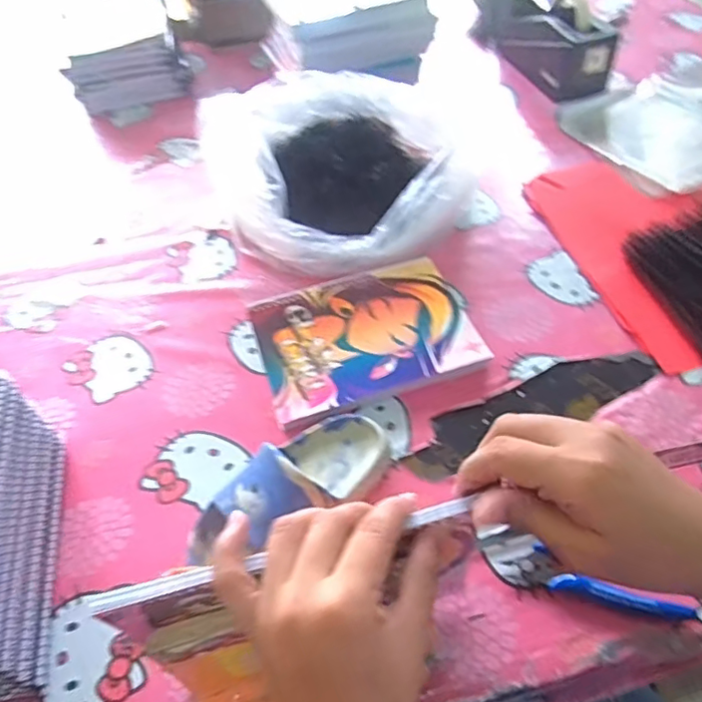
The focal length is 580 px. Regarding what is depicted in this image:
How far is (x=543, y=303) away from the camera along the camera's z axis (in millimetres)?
595

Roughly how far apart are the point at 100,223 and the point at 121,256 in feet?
0.26

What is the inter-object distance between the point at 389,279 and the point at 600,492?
0.38 meters

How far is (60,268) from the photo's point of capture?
26.70 inches

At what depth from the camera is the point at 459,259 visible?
0.65 meters

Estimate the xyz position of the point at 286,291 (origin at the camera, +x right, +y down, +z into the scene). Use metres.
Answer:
(-0.066, -0.062, 0.605)

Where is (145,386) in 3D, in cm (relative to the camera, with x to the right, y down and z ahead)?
(-19.4, 3.3, 55.6)

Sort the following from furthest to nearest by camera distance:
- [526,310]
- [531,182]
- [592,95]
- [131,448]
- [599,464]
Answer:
[592,95] → [531,182] → [526,310] → [131,448] → [599,464]

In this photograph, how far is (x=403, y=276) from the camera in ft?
1.98

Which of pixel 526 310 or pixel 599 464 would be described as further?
pixel 526 310

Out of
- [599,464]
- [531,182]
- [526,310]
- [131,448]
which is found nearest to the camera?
[599,464]

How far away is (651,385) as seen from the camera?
51.2 cm

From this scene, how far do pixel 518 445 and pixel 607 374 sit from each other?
296 mm

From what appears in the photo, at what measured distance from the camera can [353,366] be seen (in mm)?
532

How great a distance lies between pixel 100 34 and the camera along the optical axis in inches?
61.90

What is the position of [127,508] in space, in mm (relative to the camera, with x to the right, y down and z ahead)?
(-180, 126, 476)

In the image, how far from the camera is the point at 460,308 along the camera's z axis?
57.1 cm

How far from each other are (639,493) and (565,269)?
1.304ft

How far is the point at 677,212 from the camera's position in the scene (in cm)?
62.7

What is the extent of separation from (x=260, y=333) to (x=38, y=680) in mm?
319

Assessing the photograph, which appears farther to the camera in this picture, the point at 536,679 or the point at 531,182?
the point at 531,182

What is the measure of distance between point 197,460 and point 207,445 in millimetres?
16
